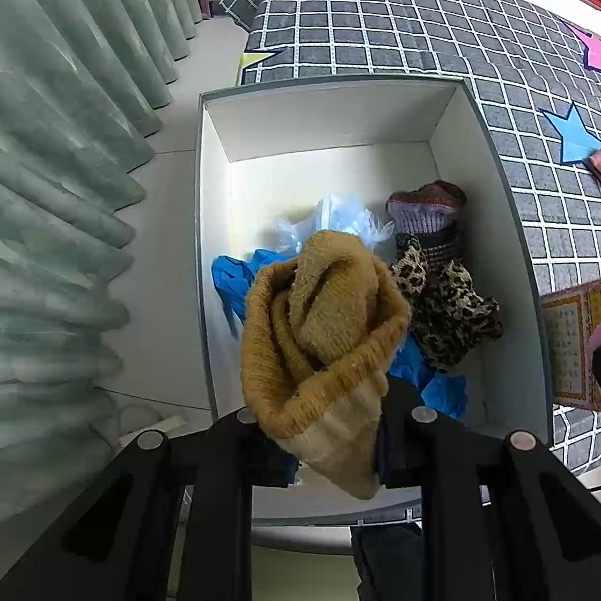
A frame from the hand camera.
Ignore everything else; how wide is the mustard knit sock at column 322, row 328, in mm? Roughly 36 millimetres.
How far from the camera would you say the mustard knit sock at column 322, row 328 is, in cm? Roughly 7.3 centimetres.
